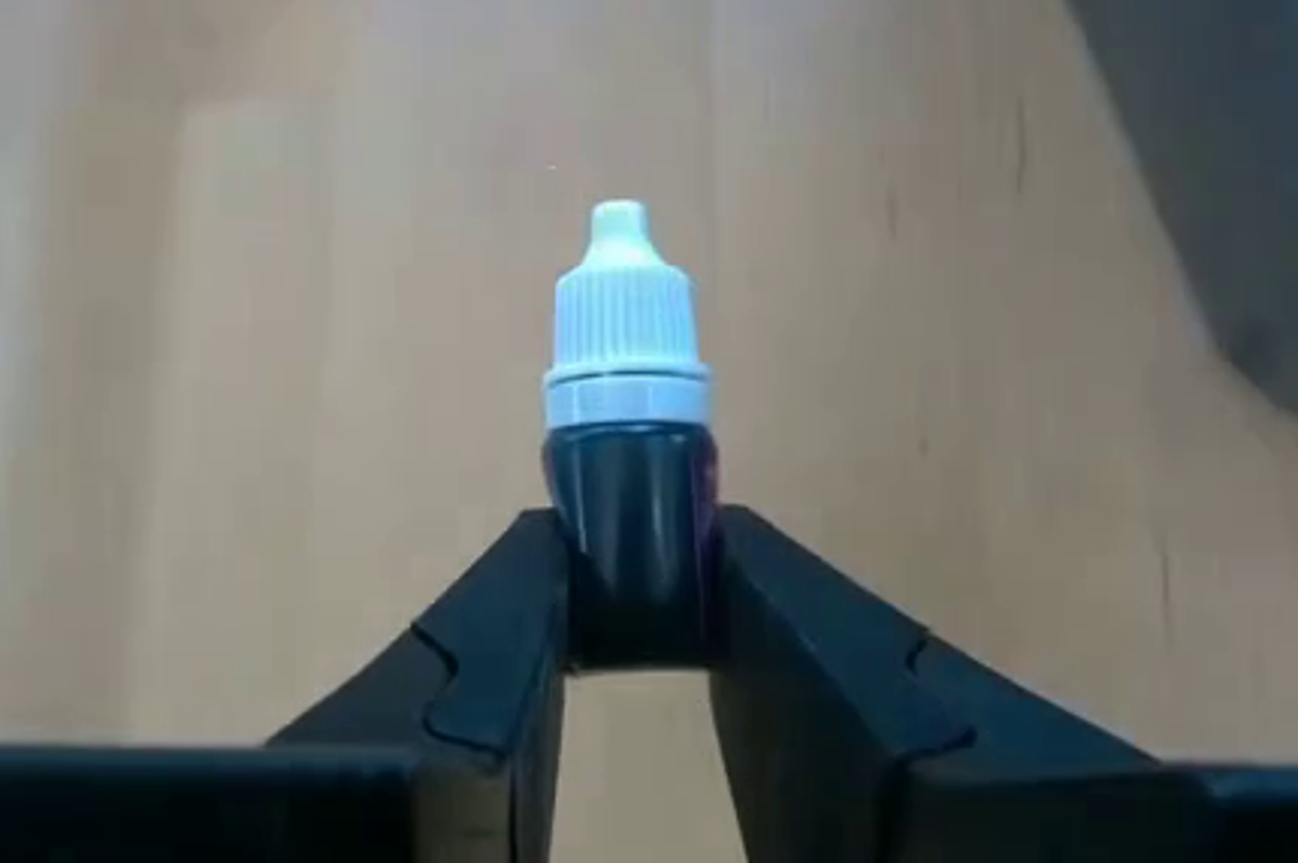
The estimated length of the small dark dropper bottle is 4.8 cm.
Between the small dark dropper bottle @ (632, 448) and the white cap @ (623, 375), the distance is 0.7 cm.
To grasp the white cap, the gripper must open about 1.4 cm.
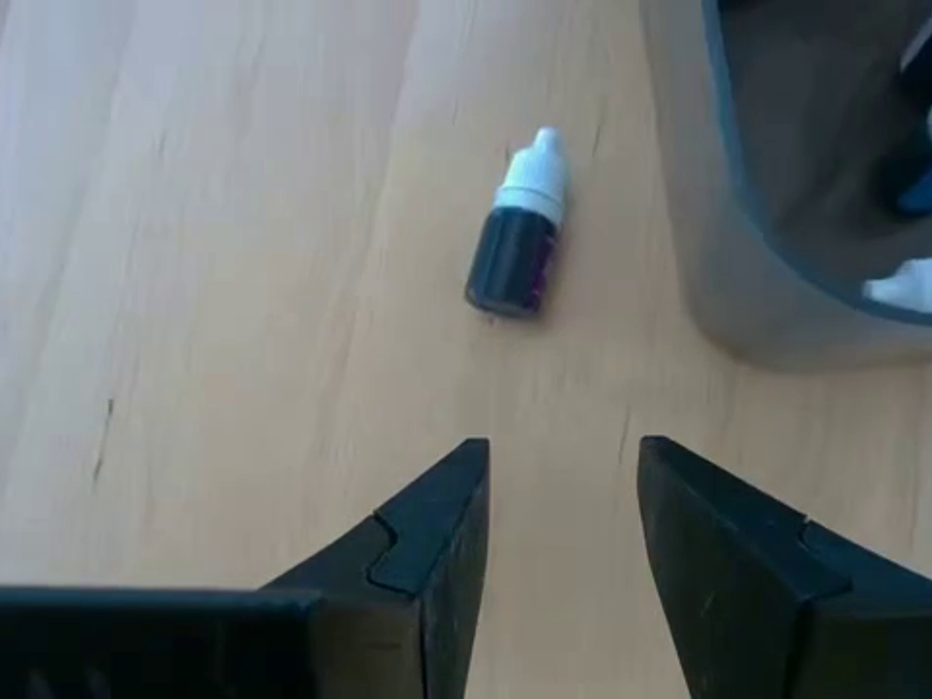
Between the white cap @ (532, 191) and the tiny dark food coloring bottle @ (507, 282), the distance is 2.4 cm.
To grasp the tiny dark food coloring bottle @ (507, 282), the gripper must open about 1.7 cm.
